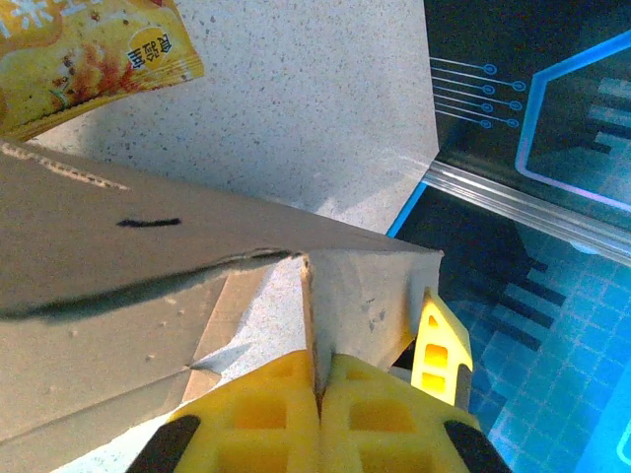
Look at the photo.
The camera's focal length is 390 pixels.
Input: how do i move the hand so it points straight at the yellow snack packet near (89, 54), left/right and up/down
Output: left by 11.8cm; up by 6.7cm
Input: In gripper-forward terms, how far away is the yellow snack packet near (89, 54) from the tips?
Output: 14.3cm
